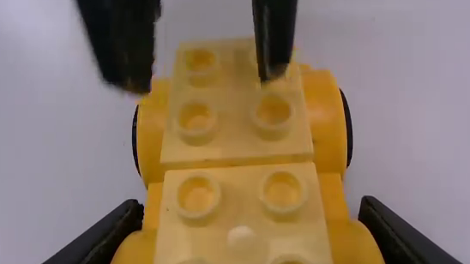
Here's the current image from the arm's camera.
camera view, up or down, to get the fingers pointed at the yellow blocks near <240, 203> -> Up
